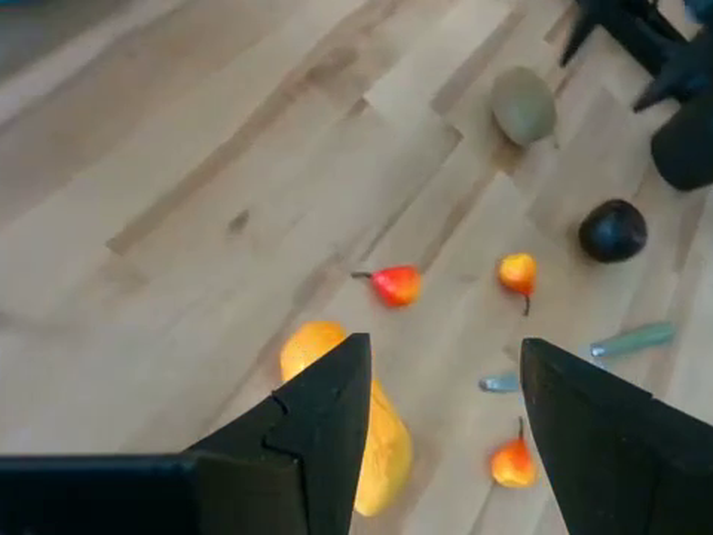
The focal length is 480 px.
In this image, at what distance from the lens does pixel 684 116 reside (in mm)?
468

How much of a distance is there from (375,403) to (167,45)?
0.294 metres

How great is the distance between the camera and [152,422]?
0.952 feet

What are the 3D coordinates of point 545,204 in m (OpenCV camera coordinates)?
(0.177, -0.059, 0.434)

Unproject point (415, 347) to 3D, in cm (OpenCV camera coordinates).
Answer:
(4.4, 5.9, 35.3)

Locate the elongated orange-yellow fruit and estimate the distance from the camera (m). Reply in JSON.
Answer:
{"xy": [388, 451], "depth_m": 0.279}

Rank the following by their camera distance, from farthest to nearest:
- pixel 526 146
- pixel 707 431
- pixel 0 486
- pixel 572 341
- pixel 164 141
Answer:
pixel 526 146 > pixel 572 341 > pixel 164 141 > pixel 707 431 > pixel 0 486

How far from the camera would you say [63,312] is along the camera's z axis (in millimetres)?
294

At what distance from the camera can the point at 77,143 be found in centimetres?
32.5

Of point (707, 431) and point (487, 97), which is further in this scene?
point (487, 97)

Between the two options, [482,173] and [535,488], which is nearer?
[535,488]

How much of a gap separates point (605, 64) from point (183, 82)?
45.1cm

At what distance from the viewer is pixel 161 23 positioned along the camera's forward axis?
367 mm

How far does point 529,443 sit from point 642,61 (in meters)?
0.475

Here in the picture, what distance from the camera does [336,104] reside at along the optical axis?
393mm

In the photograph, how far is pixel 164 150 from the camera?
0.340 m

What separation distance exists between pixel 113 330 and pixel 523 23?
1.581ft

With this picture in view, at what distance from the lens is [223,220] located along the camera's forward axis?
1.110 ft
